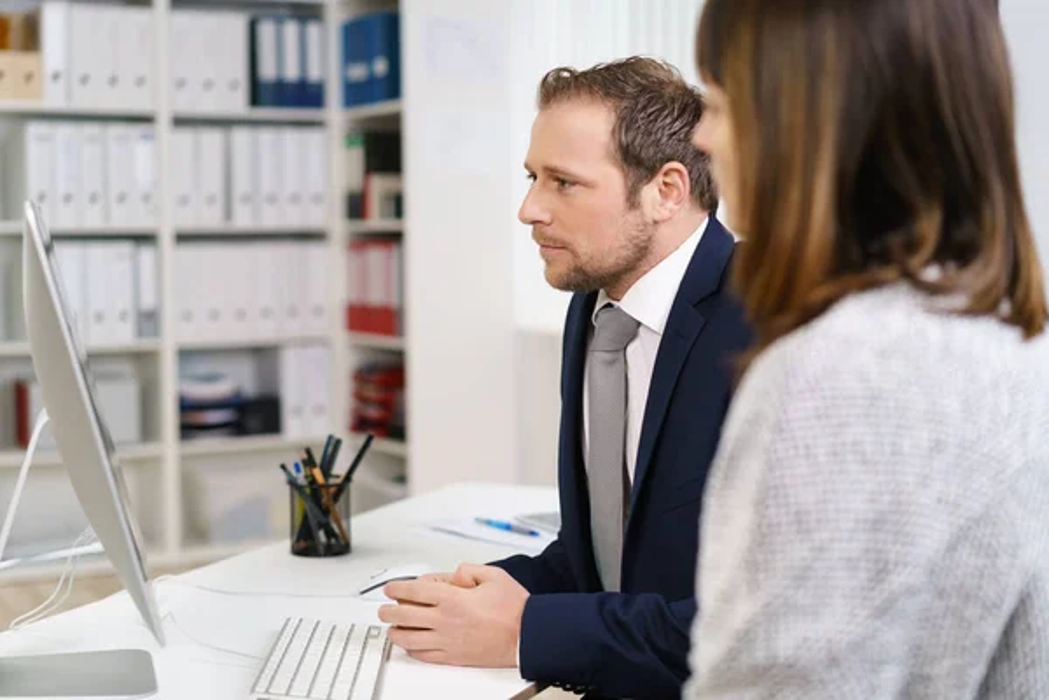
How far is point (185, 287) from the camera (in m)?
4.055
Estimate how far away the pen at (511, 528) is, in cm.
206.2
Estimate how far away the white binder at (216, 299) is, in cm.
408.6
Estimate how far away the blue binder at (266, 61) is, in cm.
410.5
